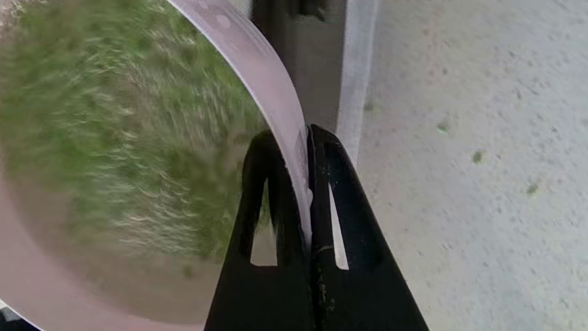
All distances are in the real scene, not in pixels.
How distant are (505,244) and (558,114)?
11.2 cm

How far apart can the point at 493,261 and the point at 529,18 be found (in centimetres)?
19.2

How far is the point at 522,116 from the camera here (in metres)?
0.32

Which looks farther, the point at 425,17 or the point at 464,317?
the point at 464,317

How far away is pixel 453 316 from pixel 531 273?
7.7cm

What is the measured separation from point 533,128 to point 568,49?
5.6cm

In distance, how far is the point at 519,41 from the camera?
0.30 metres

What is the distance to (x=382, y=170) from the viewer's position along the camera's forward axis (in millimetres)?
367

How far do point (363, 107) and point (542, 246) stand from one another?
17.6 centimetres

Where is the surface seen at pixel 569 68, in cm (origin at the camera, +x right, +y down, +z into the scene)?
(18.2, -6.5, 29.4)

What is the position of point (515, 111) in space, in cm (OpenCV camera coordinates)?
(15.8, -3.9, 31.5)

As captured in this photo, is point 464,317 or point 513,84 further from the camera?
point 464,317

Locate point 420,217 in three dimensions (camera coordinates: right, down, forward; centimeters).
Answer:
(10.7, 4.4, 37.1)

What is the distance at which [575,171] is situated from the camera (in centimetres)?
31.7

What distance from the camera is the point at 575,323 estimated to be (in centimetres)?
35.7

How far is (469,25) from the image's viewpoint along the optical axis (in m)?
0.30

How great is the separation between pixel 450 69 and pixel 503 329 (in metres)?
0.23

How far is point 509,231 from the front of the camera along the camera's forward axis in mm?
352

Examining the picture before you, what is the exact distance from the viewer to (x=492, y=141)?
1.078 feet

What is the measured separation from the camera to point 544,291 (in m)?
0.36
